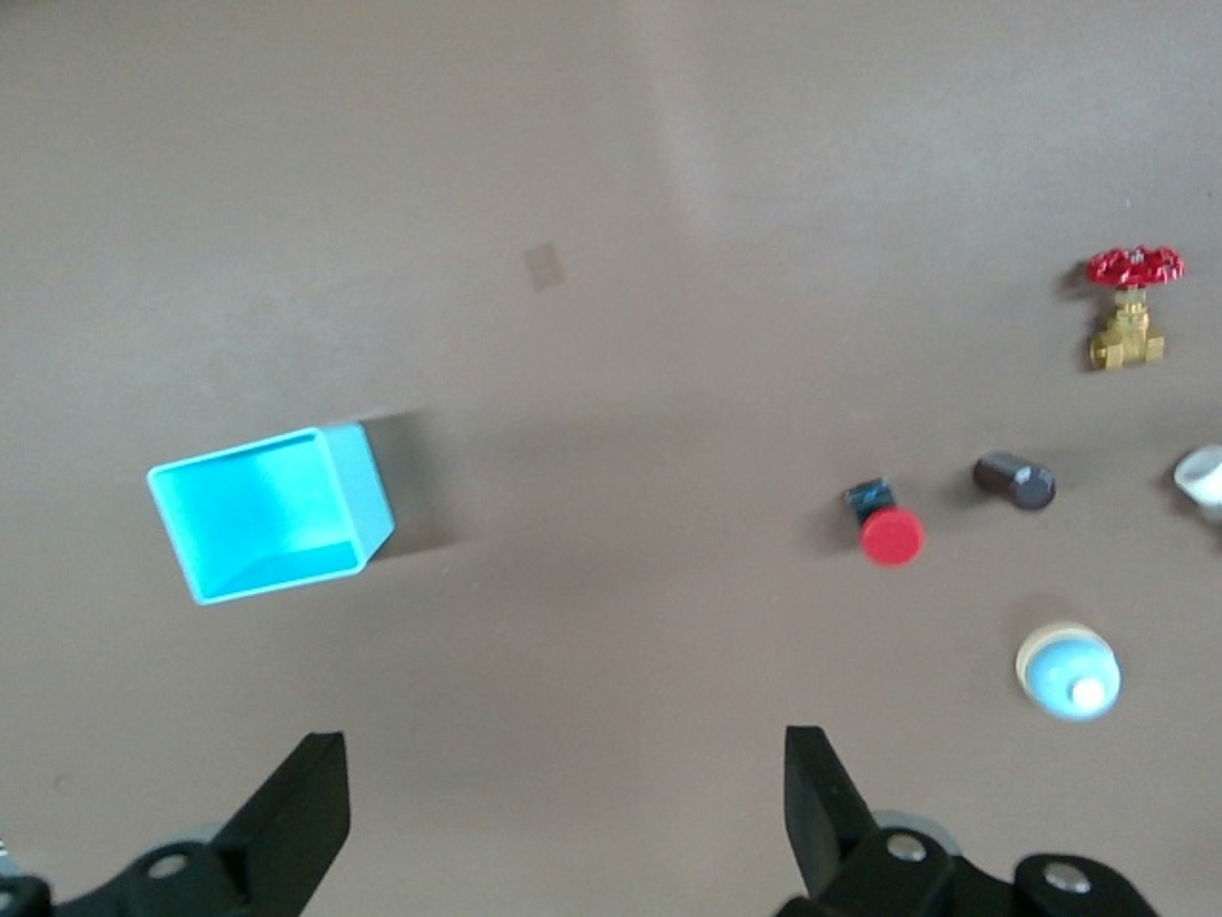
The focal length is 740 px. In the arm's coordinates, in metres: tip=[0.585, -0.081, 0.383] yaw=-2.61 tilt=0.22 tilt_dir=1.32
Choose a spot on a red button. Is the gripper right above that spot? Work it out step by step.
Red button: pixel (892, 533)
Spot straight below the gripper: (686, 421)
Offset right in the picture ≈ 0.134 m
Offset up in the picture ≈ -0.057 m
Picture right, in the arm's axes = (cos(yaw), sin(yaw)) = (cos(-2.61), sin(-2.61)) = (-0.862, -0.507)
Picture up, in the arm's axes = (-sin(yaw), cos(yaw)) = (0.507, -0.862)
Move = offset right × picture right + offset up × picture up = 0.134 × (-0.862, -0.507) + (-0.057) × (0.507, -0.862) = (-0.144, -0.019) m
Goal = tip + move = (0.585, -0.081) + (-0.144, -0.019) = (0.441, -0.100) m
Distance to move = √((-0.144)² + (-0.019)²) = 0.145 m
Lined up (within 0.02 m)? 0.145 ≥ 0.02, so no
